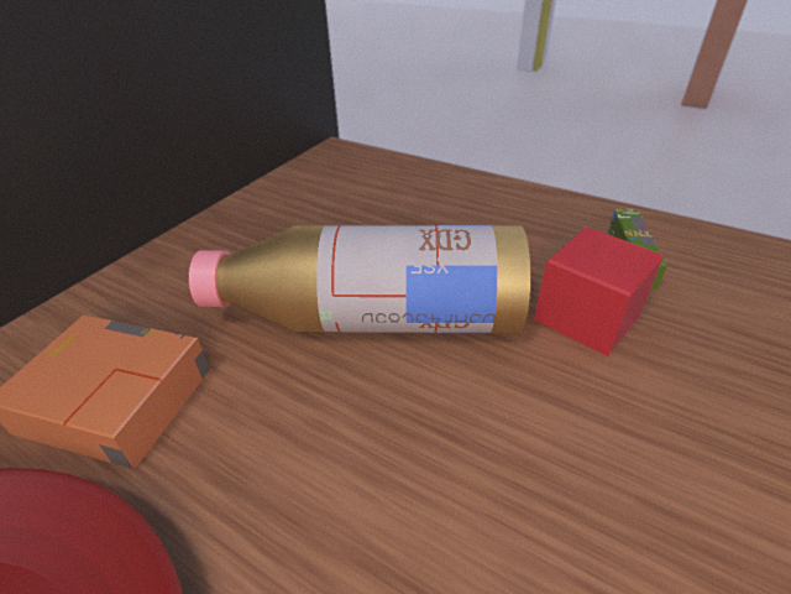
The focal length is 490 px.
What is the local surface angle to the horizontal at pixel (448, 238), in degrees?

Around 5°

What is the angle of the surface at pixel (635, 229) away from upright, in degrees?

Around 90°

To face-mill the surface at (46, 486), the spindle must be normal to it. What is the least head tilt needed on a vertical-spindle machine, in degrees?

Around 26°

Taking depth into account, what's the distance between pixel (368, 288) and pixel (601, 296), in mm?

Around 109 millimeters

